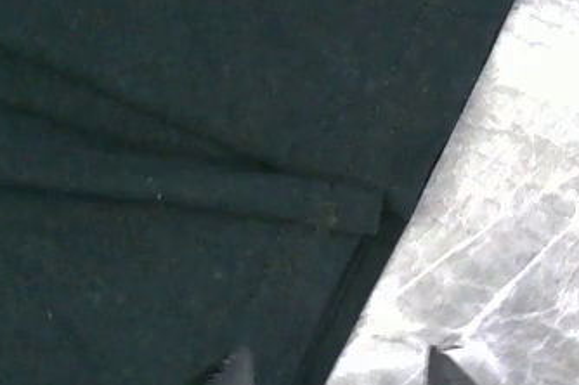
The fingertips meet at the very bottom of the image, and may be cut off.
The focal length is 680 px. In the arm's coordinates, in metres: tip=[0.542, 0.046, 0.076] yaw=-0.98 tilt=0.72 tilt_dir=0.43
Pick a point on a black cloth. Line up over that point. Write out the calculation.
Black cloth: pixel (125, 120)
Going straight down, the gripper lands at: (318, 312)
Gap right in the picture ≈ -0.053 m
Gap up in the picture ≈ 0.056 m
Picture right, in the arm's axes = (cos(yaw), sin(yaw)) = (cos(-0.98), sin(-0.98)) = (0.557, -0.830)
Picture up, in the arm's axes = (-sin(yaw), cos(yaw)) = (0.830, 0.557)
Move = gap right * picture right + gap up * picture up = -0.053 * (0.557, -0.830) + 0.056 * (0.830, 0.557) = (0.017, 0.075) m
Target = tip + move = (0.542, 0.046) + (0.017, 0.075) = (0.559, 0.121) m
Length of the move = sqrt(0.017^2 + 0.075^2) = 0.077 m
Lined up to begin with (within 0.02 m)? 0.077 >= 0.02, so no
